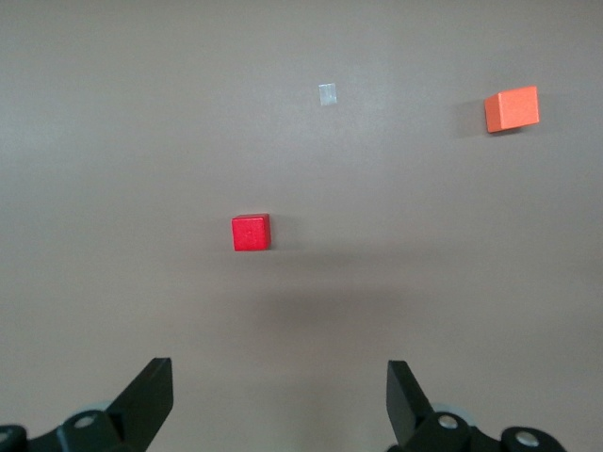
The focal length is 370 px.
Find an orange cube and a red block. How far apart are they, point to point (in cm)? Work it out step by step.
Orange cube: at (512, 108), depth ≈ 48.8 cm
Red block: at (250, 228), depth ≈ 53.8 cm
Gap in the image plane ≈ 39.4 cm
Depth gap = 53.8 - 48.8 = 5.0 cm
Straight-line distance = √(gap in the image plane² + depth gap²) = √(39.4² + 5.0²) = 39.7 cm
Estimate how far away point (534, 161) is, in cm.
53.6
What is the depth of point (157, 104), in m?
0.567
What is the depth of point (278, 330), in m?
0.610
